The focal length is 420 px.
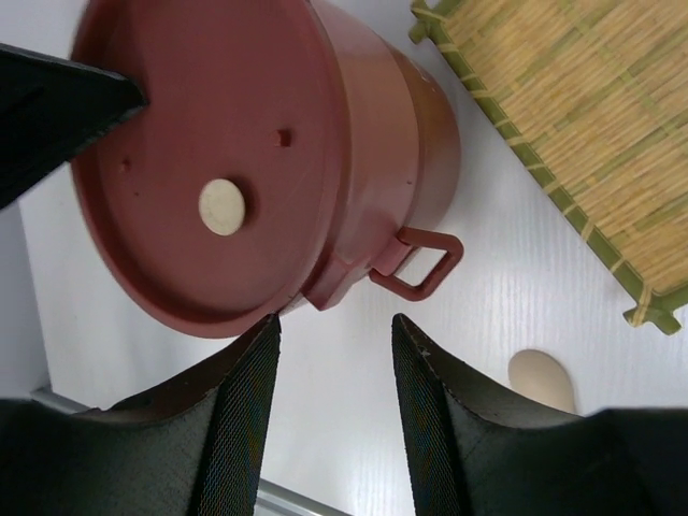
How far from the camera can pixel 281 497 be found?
41.0cm

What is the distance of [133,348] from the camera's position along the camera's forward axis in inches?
19.32

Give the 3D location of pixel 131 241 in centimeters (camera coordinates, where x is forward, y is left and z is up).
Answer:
(19.6, 9.9, 0.9)

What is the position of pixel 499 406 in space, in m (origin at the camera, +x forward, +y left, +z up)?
(0.076, -0.028, -0.026)

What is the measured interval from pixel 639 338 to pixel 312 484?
299 mm

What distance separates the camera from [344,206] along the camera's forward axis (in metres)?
0.134

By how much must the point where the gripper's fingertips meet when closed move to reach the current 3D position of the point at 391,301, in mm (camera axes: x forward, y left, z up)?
(164, -39, -10)

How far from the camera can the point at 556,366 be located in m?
0.264

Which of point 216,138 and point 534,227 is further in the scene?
point 534,227

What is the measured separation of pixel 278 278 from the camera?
0.155 m

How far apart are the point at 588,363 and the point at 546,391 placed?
0.106 ft

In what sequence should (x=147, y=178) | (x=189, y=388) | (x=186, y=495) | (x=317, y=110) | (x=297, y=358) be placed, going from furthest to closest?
(x=297, y=358) > (x=147, y=178) > (x=317, y=110) > (x=189, y=388) > (x=186, y=495)

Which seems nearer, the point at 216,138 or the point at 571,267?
the point at 216,138

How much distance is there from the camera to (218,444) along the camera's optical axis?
0.076m

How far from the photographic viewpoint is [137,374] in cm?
49.8

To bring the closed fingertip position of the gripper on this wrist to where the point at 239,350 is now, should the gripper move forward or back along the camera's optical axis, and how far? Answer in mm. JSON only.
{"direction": "back", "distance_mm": 42}

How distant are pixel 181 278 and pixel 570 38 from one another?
0.235 metres

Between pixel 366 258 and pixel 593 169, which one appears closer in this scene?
pixel 366 258

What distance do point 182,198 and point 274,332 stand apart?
3.01 inches

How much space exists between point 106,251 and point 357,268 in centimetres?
12.3

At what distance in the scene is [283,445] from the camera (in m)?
0.398

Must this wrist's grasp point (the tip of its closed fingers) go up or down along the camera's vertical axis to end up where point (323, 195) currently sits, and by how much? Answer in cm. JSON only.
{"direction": "up", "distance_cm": 4.1}

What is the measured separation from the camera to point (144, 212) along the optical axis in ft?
0.617

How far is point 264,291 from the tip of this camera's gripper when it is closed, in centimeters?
3.0

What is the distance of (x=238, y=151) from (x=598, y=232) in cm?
19.5

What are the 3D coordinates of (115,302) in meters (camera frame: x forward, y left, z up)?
(0.491, 0.268, -0.048)

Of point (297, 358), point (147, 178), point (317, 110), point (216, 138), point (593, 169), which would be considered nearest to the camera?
point (317, 110)
